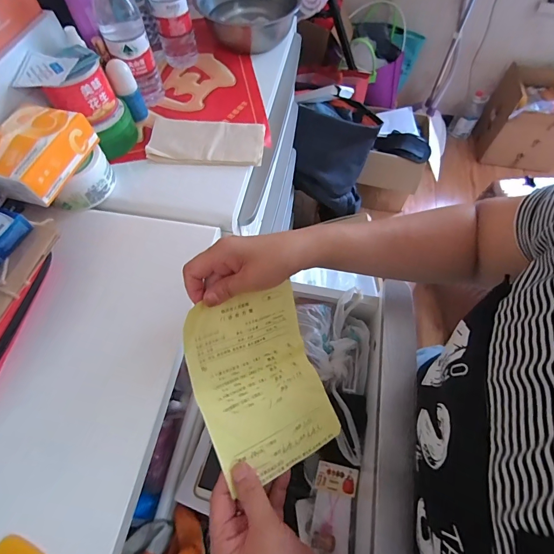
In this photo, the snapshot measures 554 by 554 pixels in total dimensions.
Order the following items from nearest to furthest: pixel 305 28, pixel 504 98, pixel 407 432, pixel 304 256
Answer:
pixel 304 256 < pixel 407 432 < pixel 305 28 < pixel 504 98

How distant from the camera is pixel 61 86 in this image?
16.58 inches

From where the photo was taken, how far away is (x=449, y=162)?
6.094 feet

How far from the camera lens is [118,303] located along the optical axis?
0.459 m

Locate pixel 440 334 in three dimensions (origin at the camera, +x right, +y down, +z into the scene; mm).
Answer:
(651, 221, 1350)

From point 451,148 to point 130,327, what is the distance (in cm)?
194.8

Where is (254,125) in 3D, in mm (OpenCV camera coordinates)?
(-37, -258, 553)

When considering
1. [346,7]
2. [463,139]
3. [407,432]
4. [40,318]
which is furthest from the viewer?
[463,139]

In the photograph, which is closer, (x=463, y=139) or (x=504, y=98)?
(x=504, y=98)

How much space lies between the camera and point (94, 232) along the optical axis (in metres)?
0.463

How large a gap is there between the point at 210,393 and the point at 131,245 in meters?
0.244

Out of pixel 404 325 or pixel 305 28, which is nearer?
pixel 404 325

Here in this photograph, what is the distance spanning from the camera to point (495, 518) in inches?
8.52

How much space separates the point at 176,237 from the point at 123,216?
0.260 feet

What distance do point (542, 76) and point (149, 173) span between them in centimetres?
191.2

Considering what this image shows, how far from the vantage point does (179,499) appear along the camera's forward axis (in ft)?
1.334

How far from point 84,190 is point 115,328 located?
0.622 feet

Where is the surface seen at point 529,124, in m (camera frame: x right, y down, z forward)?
(1.223, -0.739, 1.542)

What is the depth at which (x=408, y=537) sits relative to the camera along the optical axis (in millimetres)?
350

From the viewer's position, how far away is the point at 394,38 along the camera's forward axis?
144.9 cm

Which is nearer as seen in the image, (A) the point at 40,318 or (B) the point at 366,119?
(A) the point at 40,318

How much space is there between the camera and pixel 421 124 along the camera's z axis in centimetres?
144.7

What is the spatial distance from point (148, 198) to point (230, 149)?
148mm
